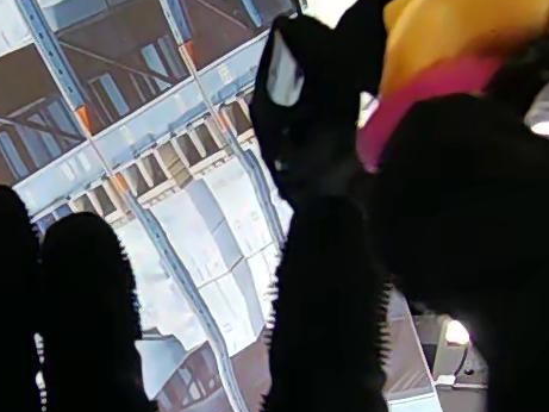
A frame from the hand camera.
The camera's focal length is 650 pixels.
Question: What's the range from the camera to the point at 217,153?
Answer: 81.2 centimetres

Question: what depth is the point at 181,27 at
Answer: 80.8 centimetres

Question: How do the point at 225,19 and the point at 87,114 compare, which is closer to the camera?
Answer: the point at 87,114

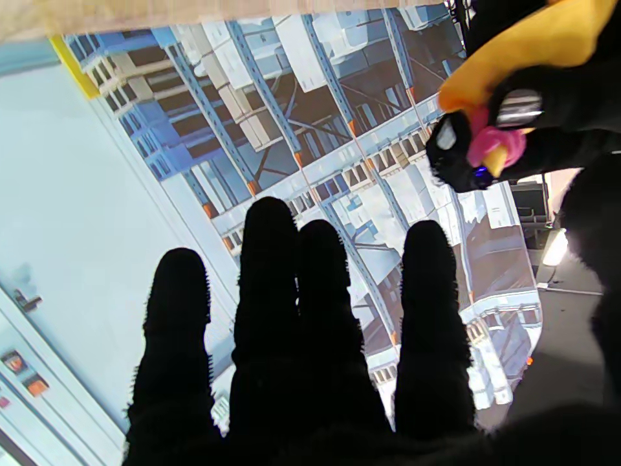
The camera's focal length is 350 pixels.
Question: What's the range from the camera to the point at 460,221?
Answer: 86.6 centimetres

Question: what depth is the point at 369,226 at
Answer: 63.1 centimetres

Question: How do the point at 32,94 and the point at 224,244 compare, which is closer to the camera?
Answer: the point at 32,94

